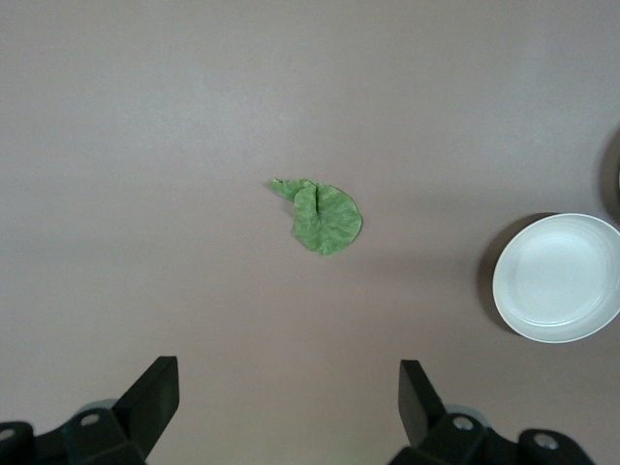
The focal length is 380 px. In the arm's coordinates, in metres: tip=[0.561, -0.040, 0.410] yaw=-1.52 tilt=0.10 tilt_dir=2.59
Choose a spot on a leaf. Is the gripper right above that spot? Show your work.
Leaf: pixel (327, 218)
Where the gripper would land: (321, 231)
Offset right in the image ≈ 0.009 m
Offset up in the image ≈ 0.020 m
Image right, in the arm's axes = (cos(yaw), sin(yaw)) = (cos(-1.52), sin(-1.52)) = (0.051, -0.999)
Image up, in the arm's axes = (-sin(yaw), cos(yaw)) = (0.999, 0.051)
Move = offset right · image right + offset up · image up = 0.009 · (0.051, -0.999) + 0.020 · (0.999, 0.051) = (0.020, -0.008) m
Goal = tip + move = (0.561, -0.040) + (0.020, -0.008) = (0.581, -0.048) m
Length of the move = √(0.020² + (-0.008)²) = 0.022 m
Lined up (within 0.02 m)? 0.022 ≥ 0.02, so no
